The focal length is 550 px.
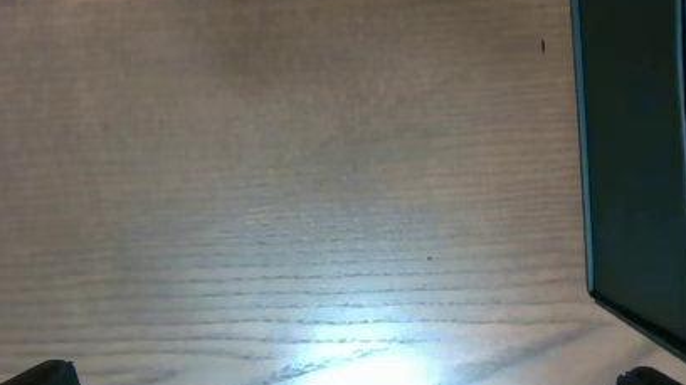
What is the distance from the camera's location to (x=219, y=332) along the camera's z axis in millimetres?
272

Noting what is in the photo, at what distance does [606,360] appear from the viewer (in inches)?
11.26

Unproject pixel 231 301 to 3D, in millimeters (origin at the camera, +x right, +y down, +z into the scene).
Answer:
(-55, 54, 271)

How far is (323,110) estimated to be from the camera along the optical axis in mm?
262

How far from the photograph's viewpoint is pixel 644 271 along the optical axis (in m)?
0.226

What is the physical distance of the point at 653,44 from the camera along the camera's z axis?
20.1 cm

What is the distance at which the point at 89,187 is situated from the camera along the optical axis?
261 mm

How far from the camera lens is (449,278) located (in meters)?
0.275

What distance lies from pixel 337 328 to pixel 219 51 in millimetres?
147

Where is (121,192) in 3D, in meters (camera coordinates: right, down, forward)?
(-0.106, 0.000, 0.262)

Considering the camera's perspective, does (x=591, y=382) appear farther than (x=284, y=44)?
Yes

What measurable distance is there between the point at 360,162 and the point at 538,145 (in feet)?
0.292

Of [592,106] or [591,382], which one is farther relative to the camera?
[591,382]

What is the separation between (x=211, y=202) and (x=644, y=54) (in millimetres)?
197

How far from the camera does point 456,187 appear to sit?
27.0 cm

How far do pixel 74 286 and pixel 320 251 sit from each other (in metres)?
0.121

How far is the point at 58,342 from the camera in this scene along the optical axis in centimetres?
26.9

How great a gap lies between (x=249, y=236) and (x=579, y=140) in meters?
0.170

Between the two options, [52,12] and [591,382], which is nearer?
[52,12]

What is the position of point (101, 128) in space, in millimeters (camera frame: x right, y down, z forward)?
(-113, -30, 257)

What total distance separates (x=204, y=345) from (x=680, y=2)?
24.9 cm
